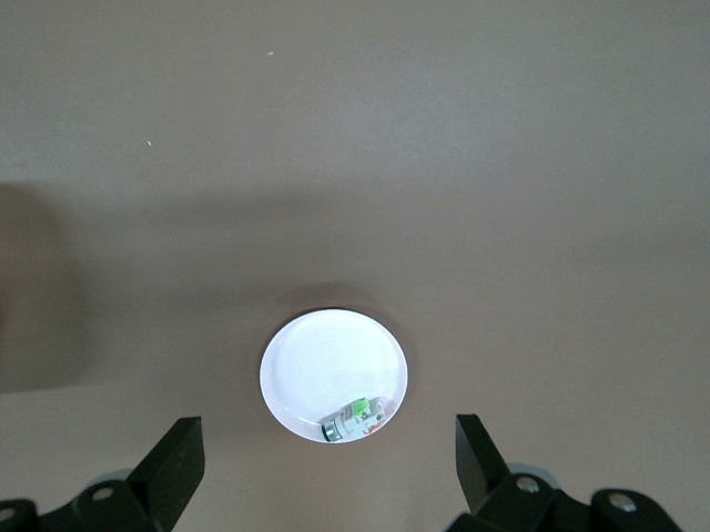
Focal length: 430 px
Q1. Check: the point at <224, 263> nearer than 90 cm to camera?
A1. yes

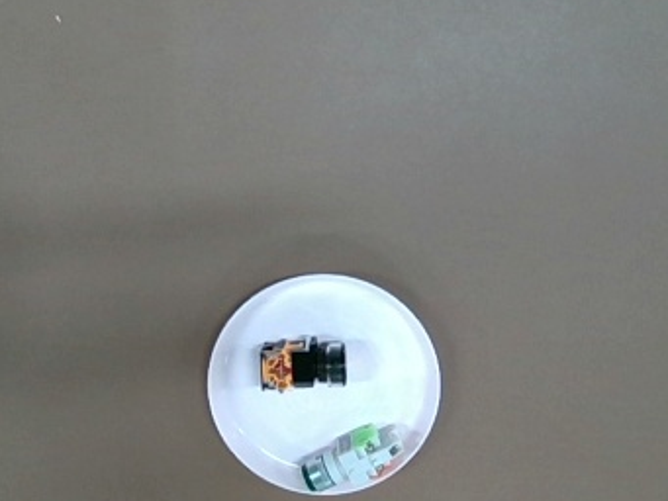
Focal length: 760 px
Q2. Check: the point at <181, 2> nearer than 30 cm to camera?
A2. no

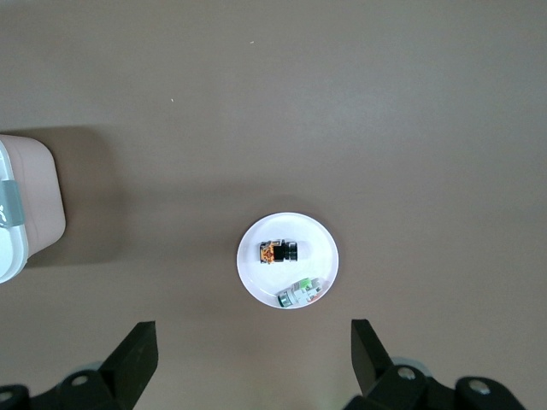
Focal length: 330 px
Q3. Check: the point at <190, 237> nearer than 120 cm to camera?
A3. yes

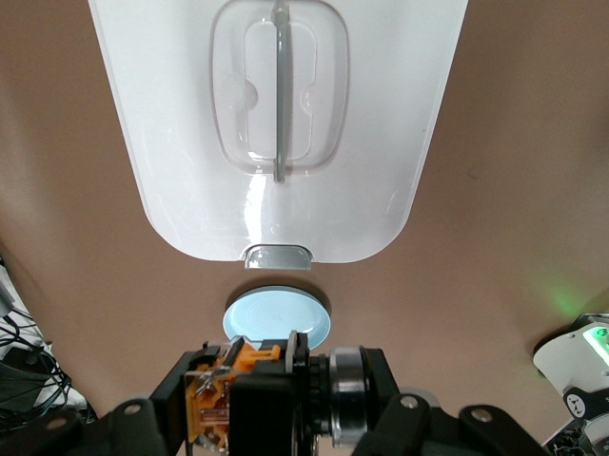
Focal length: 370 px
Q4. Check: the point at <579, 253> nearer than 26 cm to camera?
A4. no

